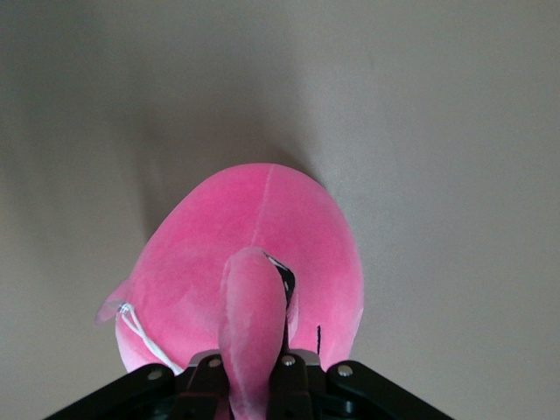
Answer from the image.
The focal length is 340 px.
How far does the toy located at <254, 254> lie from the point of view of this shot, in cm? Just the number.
15.4
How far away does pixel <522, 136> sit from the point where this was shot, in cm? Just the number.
26.5
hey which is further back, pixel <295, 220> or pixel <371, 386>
pixel <295, 220>
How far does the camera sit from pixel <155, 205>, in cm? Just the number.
28.4
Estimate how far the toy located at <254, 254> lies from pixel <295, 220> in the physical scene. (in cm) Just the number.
8.0
